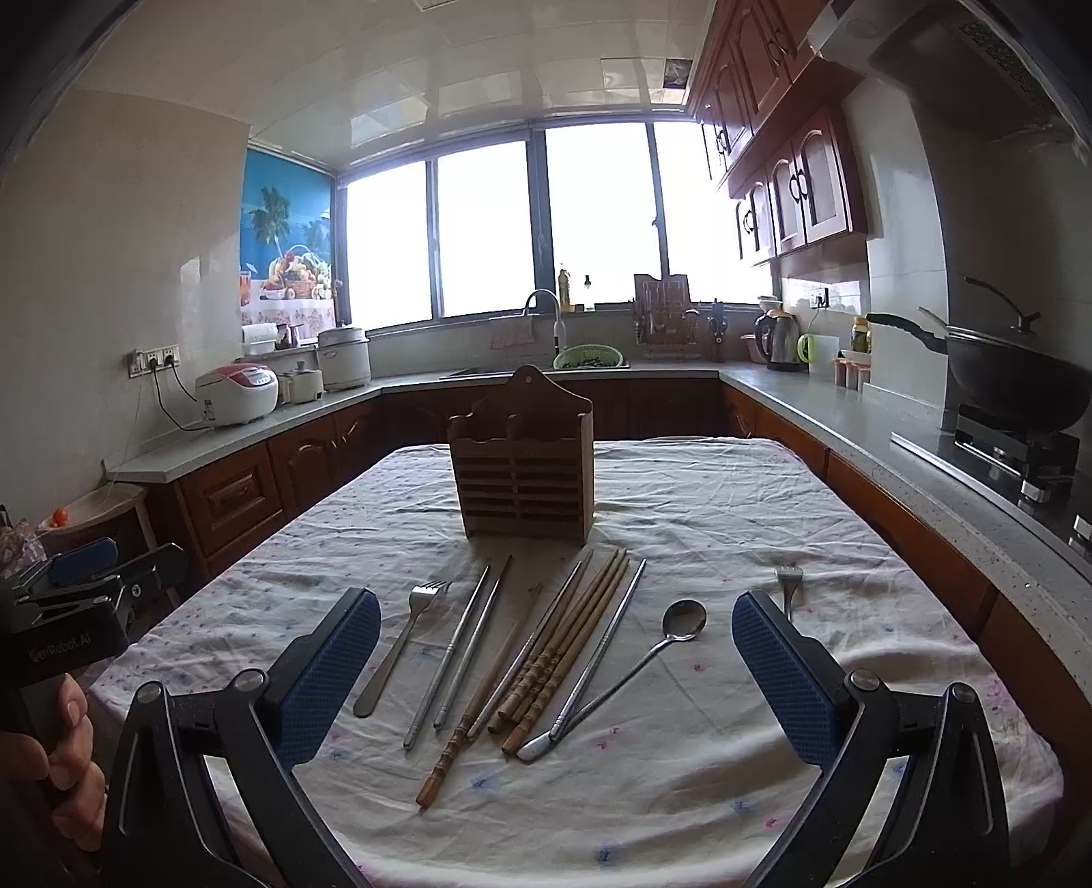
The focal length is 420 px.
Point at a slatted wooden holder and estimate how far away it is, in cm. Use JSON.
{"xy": [523, 471], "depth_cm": 43.6}
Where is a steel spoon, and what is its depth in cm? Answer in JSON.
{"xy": [683, 622], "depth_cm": 29.4}
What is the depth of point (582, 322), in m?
2.030
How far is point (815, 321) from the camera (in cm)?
156.3
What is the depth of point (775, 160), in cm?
109.4
